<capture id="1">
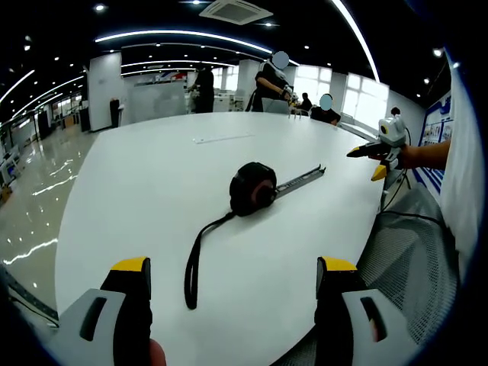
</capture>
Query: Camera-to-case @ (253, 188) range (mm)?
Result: 250 mm
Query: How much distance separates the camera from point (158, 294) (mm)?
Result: 146 mm
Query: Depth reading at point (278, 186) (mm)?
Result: 357 mm
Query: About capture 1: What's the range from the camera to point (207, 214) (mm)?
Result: 277 mm
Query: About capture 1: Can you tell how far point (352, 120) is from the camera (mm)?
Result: 3972 mm
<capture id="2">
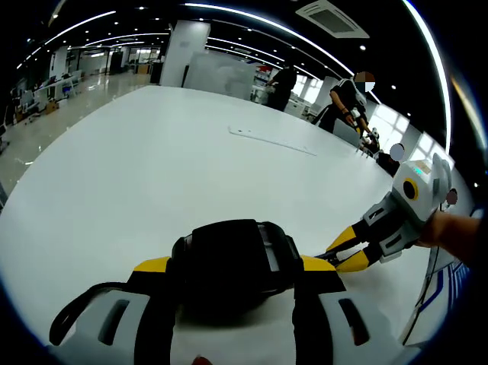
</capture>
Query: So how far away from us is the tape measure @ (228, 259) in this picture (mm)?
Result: 74 mm
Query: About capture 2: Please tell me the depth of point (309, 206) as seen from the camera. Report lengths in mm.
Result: 268 mm
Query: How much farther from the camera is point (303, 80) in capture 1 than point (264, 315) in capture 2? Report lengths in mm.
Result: 4740 mm
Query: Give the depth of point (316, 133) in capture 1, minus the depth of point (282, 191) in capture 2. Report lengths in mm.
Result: 716 mm
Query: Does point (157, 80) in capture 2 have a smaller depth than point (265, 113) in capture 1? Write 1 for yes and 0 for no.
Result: 0
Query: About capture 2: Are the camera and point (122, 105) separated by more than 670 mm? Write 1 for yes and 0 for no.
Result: 0
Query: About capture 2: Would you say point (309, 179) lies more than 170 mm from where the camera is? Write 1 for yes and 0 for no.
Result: 1
